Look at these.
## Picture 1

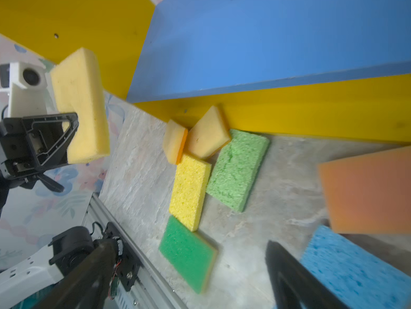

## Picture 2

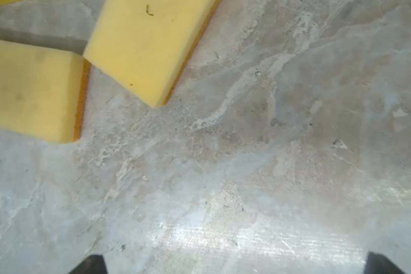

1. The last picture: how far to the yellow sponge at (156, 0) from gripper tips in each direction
Left by 5.2 centimetres, then up by 6.8 centimetres, then forward by 14.3 centimetres.
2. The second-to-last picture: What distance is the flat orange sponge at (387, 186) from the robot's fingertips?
19.8 centimetres.
